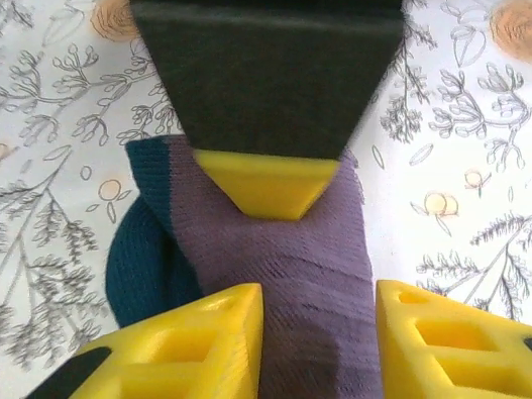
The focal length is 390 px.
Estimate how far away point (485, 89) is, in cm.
18.2
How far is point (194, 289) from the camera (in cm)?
12.7
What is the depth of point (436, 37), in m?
0.19
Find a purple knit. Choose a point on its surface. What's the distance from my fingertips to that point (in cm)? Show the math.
Where the fingertips would meet: pixel (316, 301), depth ~ 9.4 cm
Purple knit: pixel (309, 263), depth ~ 10.6 cm
Ahead = object depth - fingertip depth = 10.6 - 9.4 = 1.2 cm
Right of the fingertips ~ -0.2 cm
Down from the fingertips ~ -0.6 cm
Total distance = sqrt(ahead**2 + right**2 + down**2) = sqrt(1.2**2 + (-0.2)**2 + (-0.6)**2) = 1.4 cm
